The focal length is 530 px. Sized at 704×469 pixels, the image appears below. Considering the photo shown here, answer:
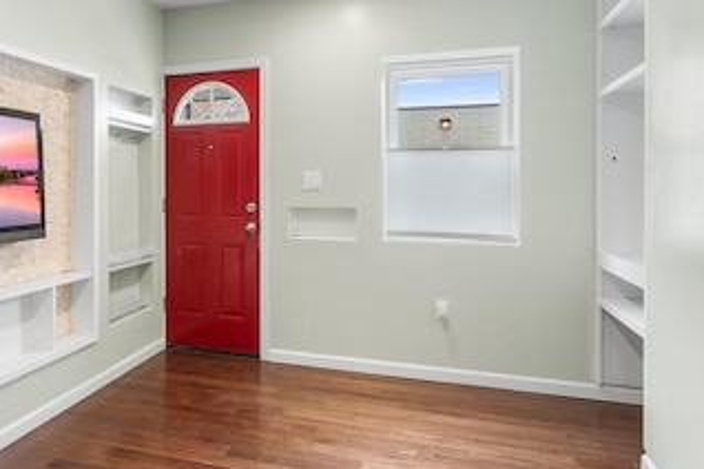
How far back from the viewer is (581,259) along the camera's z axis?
353cm

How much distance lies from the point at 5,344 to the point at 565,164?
340 cm

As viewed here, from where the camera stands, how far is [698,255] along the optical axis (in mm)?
2096

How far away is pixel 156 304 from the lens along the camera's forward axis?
3.90m

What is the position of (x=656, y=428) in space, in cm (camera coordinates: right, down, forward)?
(123, 79, 256)

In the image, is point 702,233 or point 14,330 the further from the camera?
point 14,330

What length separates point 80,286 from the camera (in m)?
3.04

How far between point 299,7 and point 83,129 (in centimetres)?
173

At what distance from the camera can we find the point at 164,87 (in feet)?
12.5

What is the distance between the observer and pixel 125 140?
3.58m

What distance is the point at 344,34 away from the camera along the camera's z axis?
3583 mm

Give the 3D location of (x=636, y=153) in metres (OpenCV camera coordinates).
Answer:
(1.60, -0.50, 3.38)

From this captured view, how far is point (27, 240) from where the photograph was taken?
2.58m

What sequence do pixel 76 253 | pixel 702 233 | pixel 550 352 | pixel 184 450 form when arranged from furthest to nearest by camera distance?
pixel 550 352 > pixel 76 253 > pixel 184 450 > pixel 702 233

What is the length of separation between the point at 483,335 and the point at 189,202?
2258mm

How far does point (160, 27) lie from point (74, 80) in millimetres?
1086

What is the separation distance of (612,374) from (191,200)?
117 inches

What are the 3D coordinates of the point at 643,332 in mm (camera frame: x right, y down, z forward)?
(1286, 427, 2744)

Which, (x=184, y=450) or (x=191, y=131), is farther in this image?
(x=191, y=131)

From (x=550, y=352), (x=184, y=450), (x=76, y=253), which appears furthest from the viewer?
(x=550, y=352)

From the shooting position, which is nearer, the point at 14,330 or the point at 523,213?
the point at 14,330

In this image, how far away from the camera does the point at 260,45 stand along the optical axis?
3.67m

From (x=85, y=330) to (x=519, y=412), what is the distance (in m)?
2.58
